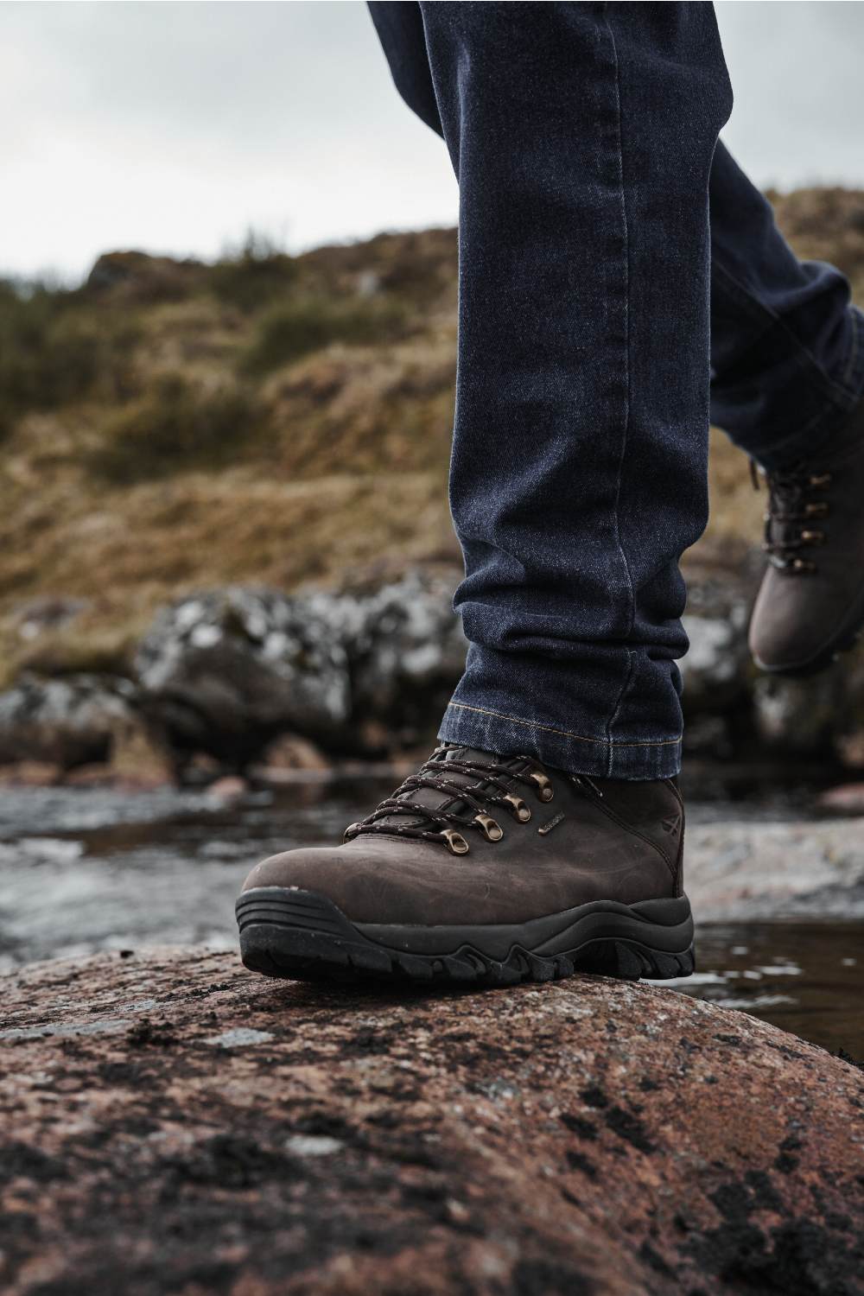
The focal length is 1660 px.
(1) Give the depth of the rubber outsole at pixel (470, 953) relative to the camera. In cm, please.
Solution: 102.9 cm
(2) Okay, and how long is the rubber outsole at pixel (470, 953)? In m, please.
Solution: 0.279 m
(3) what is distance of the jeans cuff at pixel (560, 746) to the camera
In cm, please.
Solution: 110.4 cm
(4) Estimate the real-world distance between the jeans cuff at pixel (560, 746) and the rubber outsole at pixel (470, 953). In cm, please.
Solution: 15.8 cm
